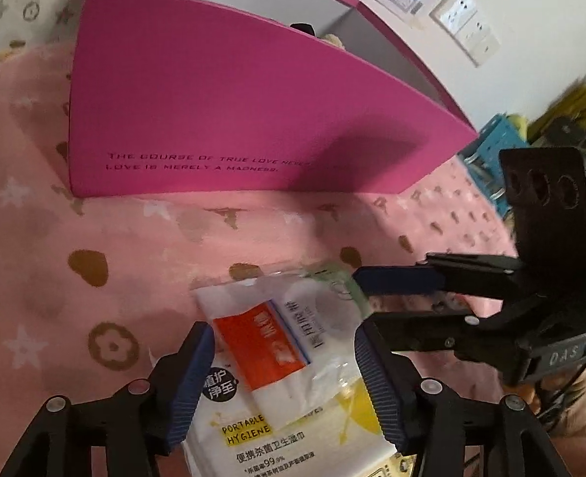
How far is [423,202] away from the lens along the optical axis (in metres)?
0.321

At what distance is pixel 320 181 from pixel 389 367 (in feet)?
0.477

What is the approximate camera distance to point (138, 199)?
135mm

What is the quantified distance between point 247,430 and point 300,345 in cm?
4.4

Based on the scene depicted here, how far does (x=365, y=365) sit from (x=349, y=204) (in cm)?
15.4

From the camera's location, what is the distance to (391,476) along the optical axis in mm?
104

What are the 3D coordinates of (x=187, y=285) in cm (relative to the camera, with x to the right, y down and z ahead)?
(-4.9, 2.2, 13.2)

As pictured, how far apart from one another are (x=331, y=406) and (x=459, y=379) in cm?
16.0

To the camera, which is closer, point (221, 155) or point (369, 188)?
point (221, 155)

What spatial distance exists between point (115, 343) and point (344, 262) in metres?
0.145

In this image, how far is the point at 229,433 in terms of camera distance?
9.1 centimetres

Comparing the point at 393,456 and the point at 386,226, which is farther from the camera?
the point at 386,226

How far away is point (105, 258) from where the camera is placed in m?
0.116

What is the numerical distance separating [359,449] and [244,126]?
0.485 ft

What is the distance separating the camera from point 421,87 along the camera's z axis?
0.855 ft

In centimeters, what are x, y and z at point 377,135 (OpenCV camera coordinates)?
(5.2, -6.4, 17.3)

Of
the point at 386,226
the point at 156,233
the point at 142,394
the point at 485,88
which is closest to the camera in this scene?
the point at 142,394

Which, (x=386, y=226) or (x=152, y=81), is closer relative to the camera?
(x=152, y=81)

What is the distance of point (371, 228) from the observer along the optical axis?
235 millimetres

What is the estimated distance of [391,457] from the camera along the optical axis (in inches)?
4.35

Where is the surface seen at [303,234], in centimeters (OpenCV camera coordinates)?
(0.7, -0.3, 18.8)

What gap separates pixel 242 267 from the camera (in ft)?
0.503

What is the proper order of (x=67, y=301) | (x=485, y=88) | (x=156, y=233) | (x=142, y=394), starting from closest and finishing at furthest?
(x=142, y=394) → (x=67, y=301) → (x=156, y=233) → (x=485, y=88)
